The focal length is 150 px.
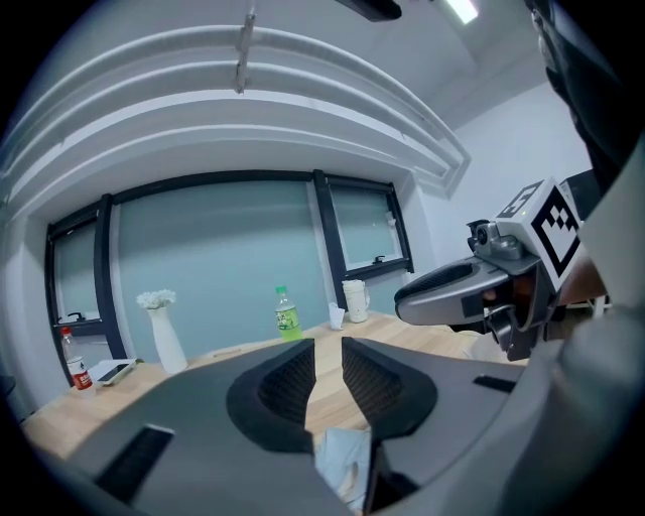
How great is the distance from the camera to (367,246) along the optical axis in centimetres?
135.2

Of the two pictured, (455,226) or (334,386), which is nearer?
(334,386)

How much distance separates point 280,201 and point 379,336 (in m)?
1.079

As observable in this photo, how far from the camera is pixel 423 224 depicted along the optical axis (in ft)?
4.208

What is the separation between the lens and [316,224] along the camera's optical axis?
1173mm

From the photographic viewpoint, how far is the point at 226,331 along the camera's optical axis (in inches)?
32.92

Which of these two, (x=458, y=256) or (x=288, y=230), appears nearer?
(x=288, y=230)

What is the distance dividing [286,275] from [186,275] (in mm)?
671

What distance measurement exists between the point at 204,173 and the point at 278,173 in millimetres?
549

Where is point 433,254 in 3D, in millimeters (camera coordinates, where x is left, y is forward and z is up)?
(-1053, 1248, 55)

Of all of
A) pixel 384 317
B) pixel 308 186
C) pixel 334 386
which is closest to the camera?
pixel 334 386

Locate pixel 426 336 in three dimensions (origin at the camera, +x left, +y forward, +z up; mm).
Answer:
(-329, 394, -240)

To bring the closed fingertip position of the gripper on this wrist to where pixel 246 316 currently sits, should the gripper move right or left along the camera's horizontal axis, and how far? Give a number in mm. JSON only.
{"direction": "left", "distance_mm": 509}

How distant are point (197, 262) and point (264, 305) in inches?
20.93

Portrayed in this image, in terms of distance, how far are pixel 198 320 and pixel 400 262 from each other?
1.741 meters

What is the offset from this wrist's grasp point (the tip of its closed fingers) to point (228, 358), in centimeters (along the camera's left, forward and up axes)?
(36.2, 34.6, -31.5)

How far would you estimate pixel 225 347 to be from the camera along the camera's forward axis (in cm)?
81.3

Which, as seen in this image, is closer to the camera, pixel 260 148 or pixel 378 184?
pixel 260 148

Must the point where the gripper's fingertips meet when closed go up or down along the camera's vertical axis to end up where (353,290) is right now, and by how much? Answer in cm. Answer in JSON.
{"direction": "down", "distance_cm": 7.8}

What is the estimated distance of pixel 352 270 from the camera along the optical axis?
1.179 metres

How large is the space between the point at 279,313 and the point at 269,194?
3.199 ft

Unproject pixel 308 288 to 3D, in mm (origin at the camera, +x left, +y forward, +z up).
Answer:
(101, 1101, -210)

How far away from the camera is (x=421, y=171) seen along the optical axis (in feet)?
4.834

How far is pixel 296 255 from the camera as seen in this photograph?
109.6 cm

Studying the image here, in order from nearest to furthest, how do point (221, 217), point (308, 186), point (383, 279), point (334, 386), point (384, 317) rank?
point (334, 386)
point (384, 317)
point (221, 217)
point (308, 186)
point (383, 279)

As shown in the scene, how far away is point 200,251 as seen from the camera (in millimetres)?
830

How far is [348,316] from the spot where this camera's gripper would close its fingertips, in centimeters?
66.4
